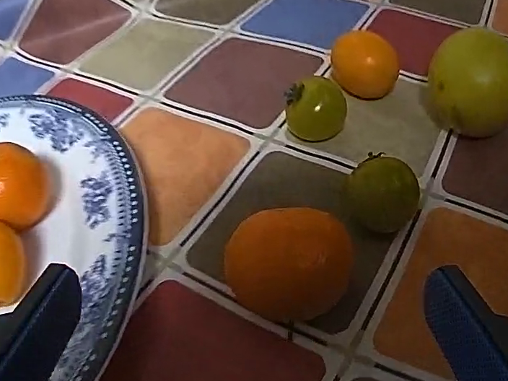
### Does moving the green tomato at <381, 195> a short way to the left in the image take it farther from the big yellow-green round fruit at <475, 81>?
yes

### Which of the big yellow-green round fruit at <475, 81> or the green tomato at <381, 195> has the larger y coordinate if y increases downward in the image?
the green tomato

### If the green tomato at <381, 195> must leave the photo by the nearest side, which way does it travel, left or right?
right

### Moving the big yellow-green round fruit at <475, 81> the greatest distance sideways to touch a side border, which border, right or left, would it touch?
left

